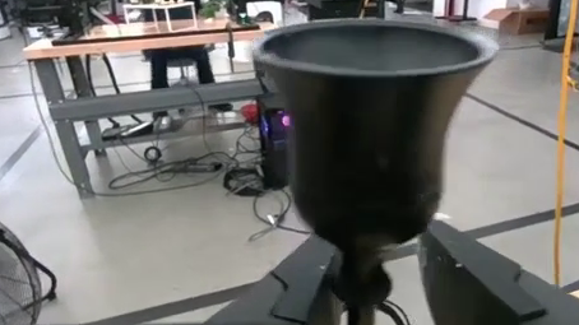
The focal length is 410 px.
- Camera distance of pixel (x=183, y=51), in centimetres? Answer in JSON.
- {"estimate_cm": 272.0}
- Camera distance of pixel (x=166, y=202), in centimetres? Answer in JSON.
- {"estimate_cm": 235.3}
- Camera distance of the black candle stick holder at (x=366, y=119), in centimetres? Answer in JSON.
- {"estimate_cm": 6.6}
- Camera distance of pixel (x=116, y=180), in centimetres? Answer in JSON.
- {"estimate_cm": 262.1}
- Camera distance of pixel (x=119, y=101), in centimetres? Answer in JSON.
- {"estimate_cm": 232.0}
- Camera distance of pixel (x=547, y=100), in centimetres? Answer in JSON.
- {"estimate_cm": 341.6}
